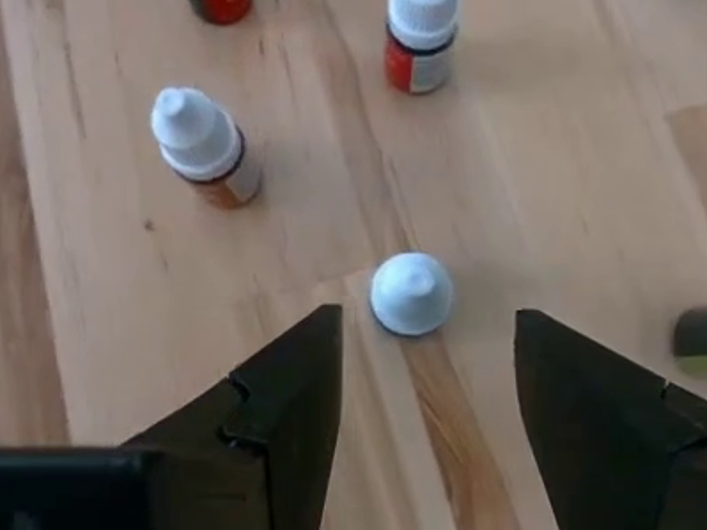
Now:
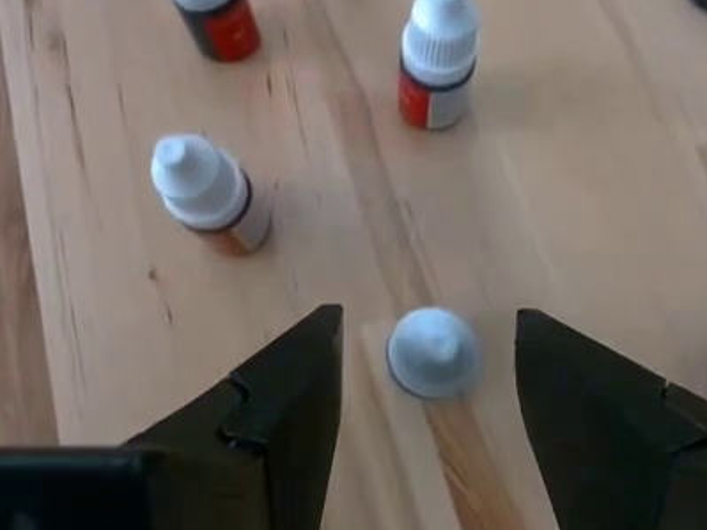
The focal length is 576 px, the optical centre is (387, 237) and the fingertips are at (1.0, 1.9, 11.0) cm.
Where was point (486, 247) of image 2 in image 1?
[464, 203]
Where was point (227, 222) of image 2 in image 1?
[221, 173]
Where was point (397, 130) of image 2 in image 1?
[383, 92]
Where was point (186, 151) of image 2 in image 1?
[186, 103]
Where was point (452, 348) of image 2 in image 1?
[431, 286]
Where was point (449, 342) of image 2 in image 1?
[428, 281]
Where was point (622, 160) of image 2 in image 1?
[595, 125]
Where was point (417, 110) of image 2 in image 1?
[401, 73]
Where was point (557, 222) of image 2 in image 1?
[532, 182]
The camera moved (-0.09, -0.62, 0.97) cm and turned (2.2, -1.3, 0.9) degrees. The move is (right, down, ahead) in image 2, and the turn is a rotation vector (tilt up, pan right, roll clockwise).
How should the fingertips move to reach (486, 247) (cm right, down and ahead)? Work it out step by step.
In image 1: (464, 203)
Lens distortion: small
Corrected for the turn = (464, 203) rotated by (-2.2, 1.3, -0.9) degrees = (477, 224)
Shift in y = 224 − 247 = -23 px
Pixels from centre = 224 − 237 = -13 px
Depth = (focal length × move down − pixels from centre × move ahead) / shift = (576 × (-0.62) − (-13) × 0.97) / (-23) = (-357.12 − (-12.61)) / (-23) = -344.51 / (-23) = 15.0 cm
Right of the camera = (x − centre x) × depth / focal length = (486 − 387) × 15.0 / 576 = 2.6 cm
Down from the camera = (y − centre y) × depth / focal length = (247 − 237) × 15.0 / 576 = 0.3 cm
From the fingertips = (right, down, depth) − fingertips = (2.6, 0.3, 15.0) − (1.0, 1.9, 11.0) = (1.6, -1.6, 4.0) cm
Would closing now pinch that exact spot? no
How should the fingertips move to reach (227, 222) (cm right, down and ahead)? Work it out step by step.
In image 1: (221, 173)
Lens distortion: small
Corrected for the turn = (221, 173) rotated by (-2.2, 1.3, -0.9) degrees = (235, 198)
Shift in y = 198 − 222 = -24 px
Pixels from centre = 198 − 237 = -39 px
Depth = (focal length × move down − pixels from centre × move ahead) / shift = (576 × (-0.62) − (-39) × 0.97) / (-24) = (-357.12 − (-37.83)) / (-24) = -319.29 / (-24) = 13.3 cm
Right of the camera = (x − centre x) × depth / focal length = (227 − 387) × 13.3 / 576 = -3.7 cm
Down from the camera = (y − centre y) × depth / focal length = (222 − 237) × 13.3 / 576 = -0.3 cm
From the fingertips = (right, down, depth) − fingertips = (-3.7, -0.3, 13.3) − (1.0, 1.9, 11.0) = (-4.7, -2.2, 2.3) cm
Would closing now pinch that exact spot? no
